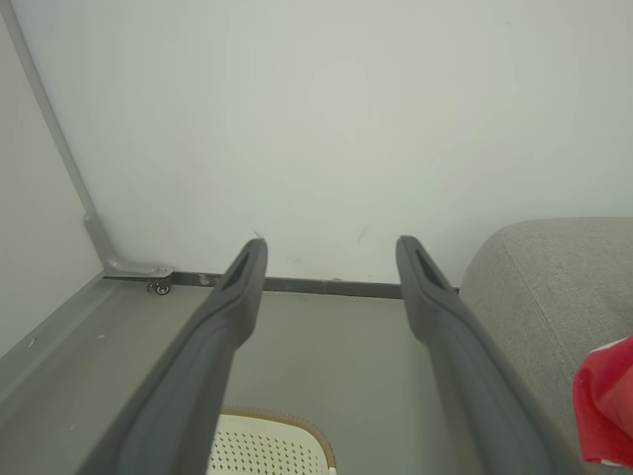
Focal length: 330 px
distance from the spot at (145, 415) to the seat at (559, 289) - 439 mm
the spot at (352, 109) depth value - 687 mm
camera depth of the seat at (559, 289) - 366 mm
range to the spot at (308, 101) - 701 mm
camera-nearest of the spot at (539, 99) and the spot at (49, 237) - the spot at (539, 99)
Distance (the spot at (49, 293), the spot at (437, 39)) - 1069 mm
